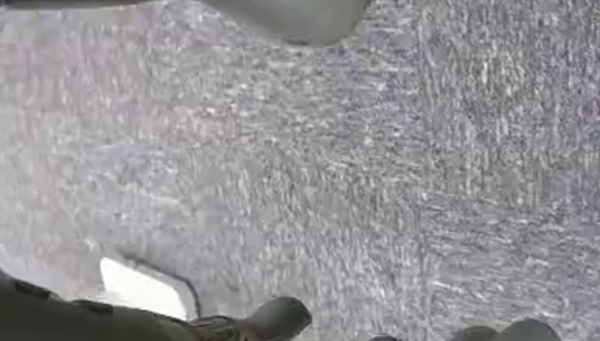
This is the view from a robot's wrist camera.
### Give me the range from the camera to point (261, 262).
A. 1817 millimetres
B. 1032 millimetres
B.

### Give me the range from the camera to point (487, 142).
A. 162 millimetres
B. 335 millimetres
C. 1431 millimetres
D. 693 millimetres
D.

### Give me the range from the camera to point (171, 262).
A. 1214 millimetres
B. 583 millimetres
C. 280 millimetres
A.

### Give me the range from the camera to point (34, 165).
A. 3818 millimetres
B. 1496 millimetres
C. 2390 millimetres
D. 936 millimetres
B.

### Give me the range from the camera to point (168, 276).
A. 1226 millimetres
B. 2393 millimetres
A.

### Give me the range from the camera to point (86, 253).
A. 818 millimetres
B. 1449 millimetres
B.

